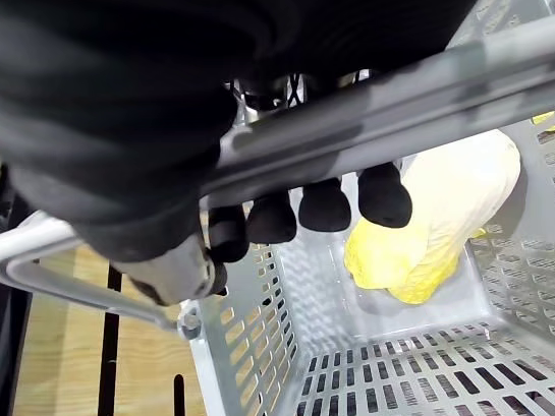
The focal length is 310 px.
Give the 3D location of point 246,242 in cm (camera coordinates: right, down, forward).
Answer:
(-1.2, 1.4, 12.5)

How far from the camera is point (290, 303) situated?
0.38m

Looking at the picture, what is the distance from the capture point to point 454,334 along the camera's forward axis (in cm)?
31.5

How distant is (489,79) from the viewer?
0.240 feet

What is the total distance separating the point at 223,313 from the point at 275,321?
10.2 cm

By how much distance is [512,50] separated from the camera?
7.0 centimetres

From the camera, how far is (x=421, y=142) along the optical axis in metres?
0.09

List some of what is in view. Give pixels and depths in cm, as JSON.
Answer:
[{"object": "basket handle", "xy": [451, 73], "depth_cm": 7.2}]

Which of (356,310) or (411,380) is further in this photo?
(356,310)

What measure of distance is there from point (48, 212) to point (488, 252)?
35.9 centimetres

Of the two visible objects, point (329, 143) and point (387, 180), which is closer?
point (329, 143)

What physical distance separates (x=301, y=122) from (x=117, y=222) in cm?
5.1

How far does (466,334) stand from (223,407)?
24.5cm

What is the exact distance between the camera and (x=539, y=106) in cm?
8.4

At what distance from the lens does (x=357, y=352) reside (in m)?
0.34

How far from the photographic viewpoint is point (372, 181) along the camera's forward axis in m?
0.12

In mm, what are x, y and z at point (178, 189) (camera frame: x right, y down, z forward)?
(-20, -4, 61)
